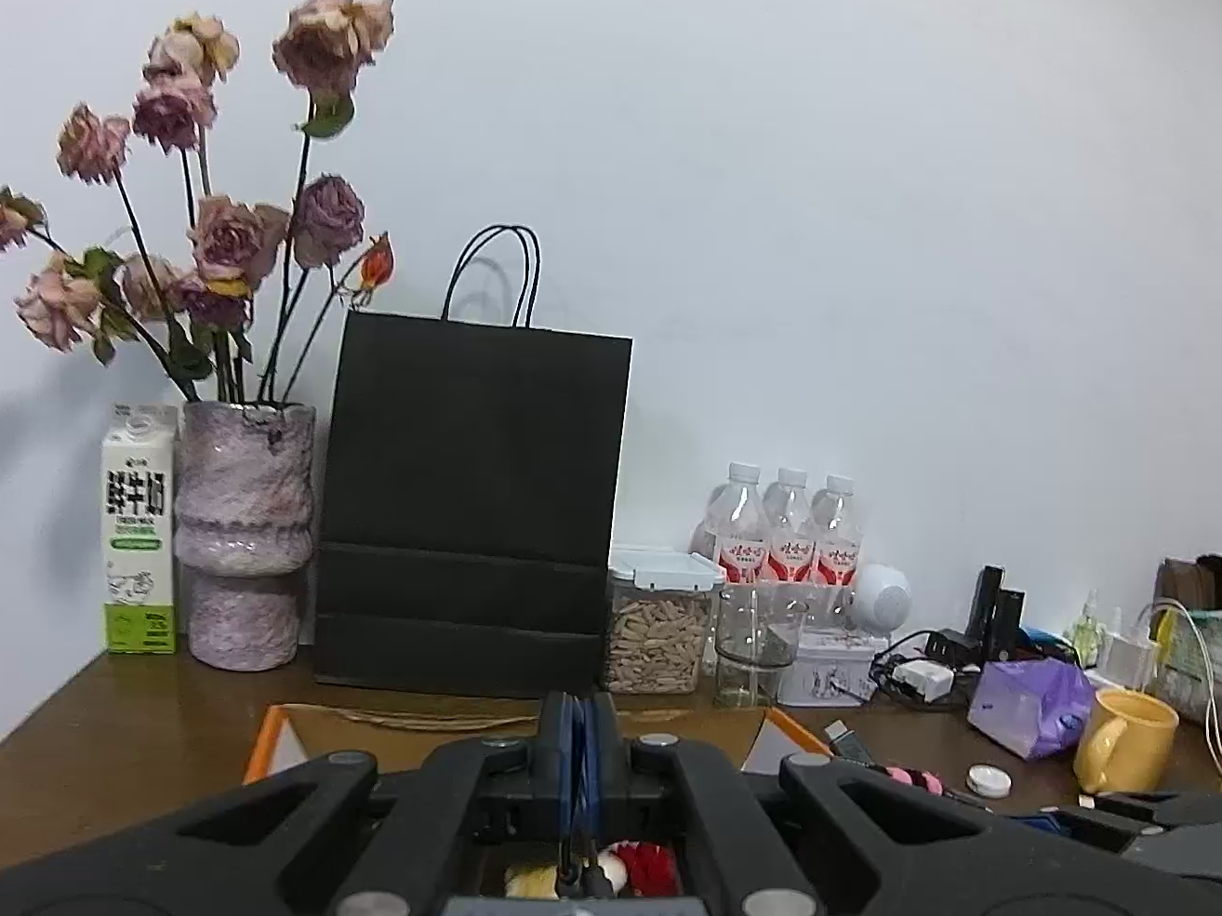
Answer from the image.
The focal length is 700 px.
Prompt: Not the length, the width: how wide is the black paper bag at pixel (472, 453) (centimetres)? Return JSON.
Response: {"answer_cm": 25.5}

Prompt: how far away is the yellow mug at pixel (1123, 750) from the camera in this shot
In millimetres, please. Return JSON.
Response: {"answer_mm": 459}

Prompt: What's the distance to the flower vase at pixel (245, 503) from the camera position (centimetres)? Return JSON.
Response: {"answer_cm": 55.0}

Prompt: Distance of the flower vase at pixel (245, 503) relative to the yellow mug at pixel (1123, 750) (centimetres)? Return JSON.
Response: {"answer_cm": 81.3}

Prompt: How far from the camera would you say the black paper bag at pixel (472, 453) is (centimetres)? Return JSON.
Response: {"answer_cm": 59.7}

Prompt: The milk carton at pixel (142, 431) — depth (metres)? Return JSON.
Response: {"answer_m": 0.554}

